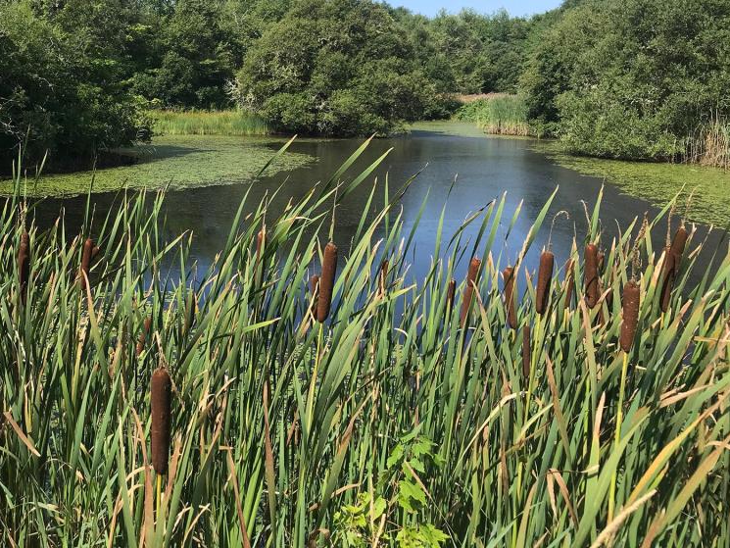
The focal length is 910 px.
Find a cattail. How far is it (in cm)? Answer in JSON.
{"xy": [161, 419], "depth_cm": 145.0}
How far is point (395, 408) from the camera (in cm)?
168.4
